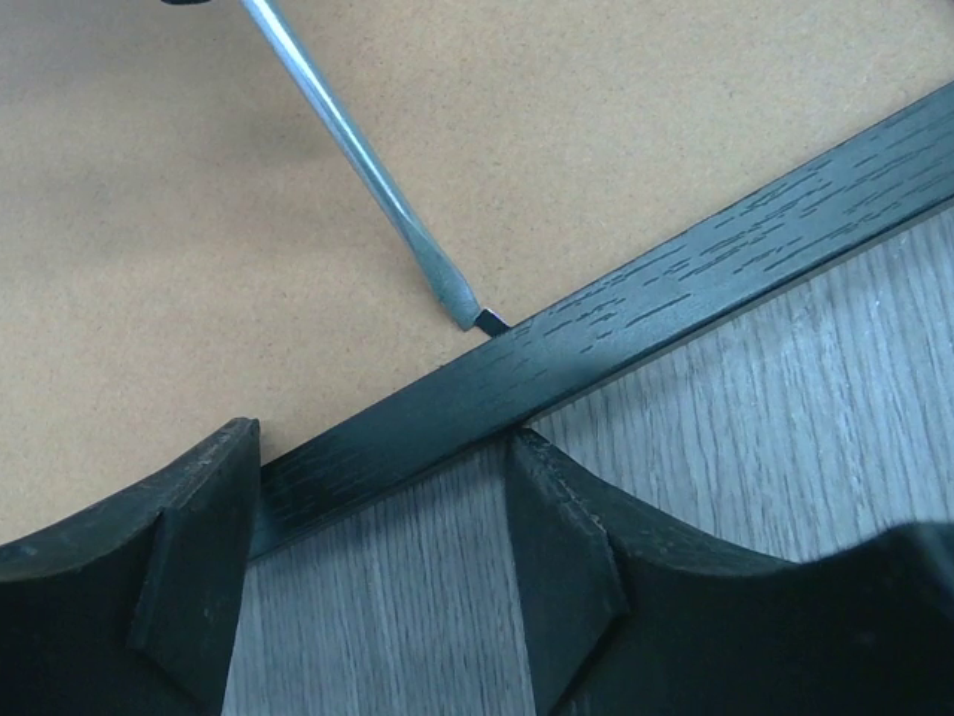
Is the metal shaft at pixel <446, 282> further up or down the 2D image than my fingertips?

up

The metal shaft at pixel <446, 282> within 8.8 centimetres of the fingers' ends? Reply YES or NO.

YES

